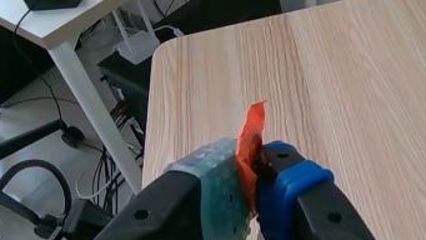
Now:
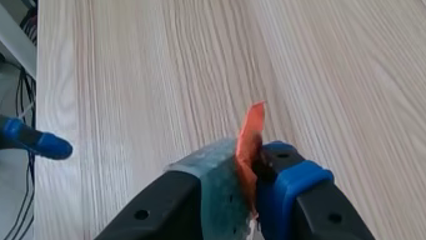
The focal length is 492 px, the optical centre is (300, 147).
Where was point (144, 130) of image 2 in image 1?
hidden
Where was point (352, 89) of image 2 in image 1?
[401, 217]
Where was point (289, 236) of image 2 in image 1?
on the gripper
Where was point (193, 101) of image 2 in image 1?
hidden
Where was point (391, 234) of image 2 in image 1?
out of view
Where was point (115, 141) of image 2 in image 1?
out of view
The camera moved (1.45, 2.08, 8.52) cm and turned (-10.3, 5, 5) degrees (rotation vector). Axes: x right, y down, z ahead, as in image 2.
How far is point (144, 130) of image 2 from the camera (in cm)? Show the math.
Match in image 1: hidden, so can't triangulate
Depth by eye: about 38.8 cm
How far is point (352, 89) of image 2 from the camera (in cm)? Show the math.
Match in image 1: (401, 217)
Lens distortion: small
Corrected for the turn = (401, 217) rotated by (10.3, -5, -5) degrees = (358, 121)
Disparity in y = 121 - 89 = 32 px
Pixels from centre = 121 - 147 = -26 px
Depth = (focal length * move down - pixels from centre * move ahead) / disparity = (492 * 2.08 - (-26) * 8.52) / 32 = (1023.36 - (-221.52)) / 32 = 1244.88 / 32 = 38.9 cm
